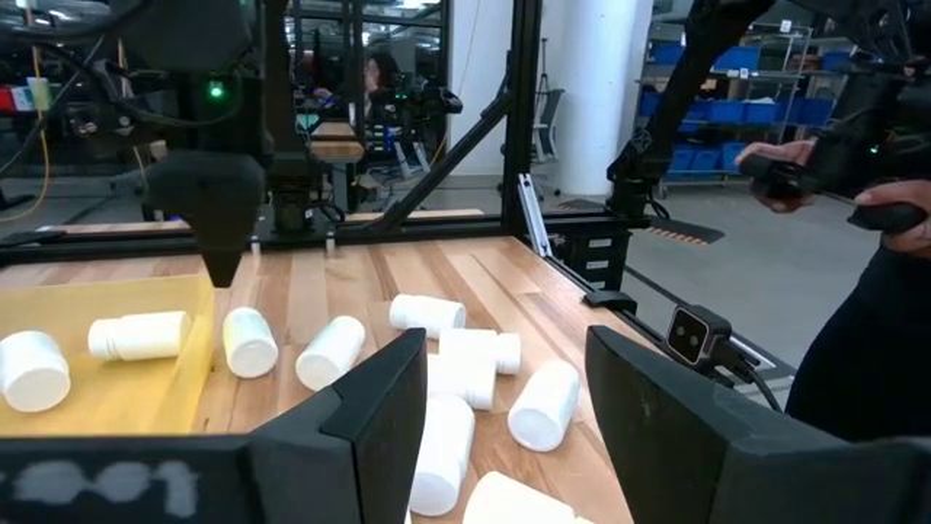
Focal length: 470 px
Query: Work out how far left or right the bottle at [134, 336] is from the claw. (in centimeters) Number only. Positive means left.
Result: +30
Query: how far till the fingertips are even with the bottle at [134, 336]
(in centimeters) Number only.
Result: 26
